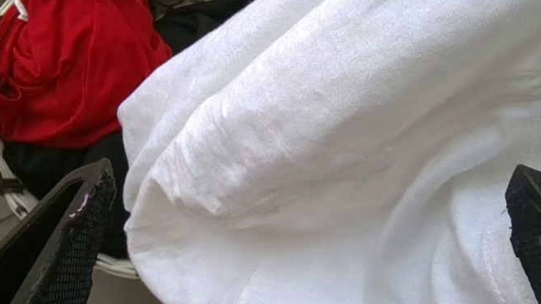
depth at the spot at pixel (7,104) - 19.1 inches
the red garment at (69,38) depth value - 19.0 inches
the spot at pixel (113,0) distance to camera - 19.9 inches
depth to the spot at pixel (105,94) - 19.3 inches
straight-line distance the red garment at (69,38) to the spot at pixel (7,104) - 3.3 inches
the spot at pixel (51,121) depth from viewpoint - 19.5 inches
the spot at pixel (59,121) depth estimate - 19.4 inches
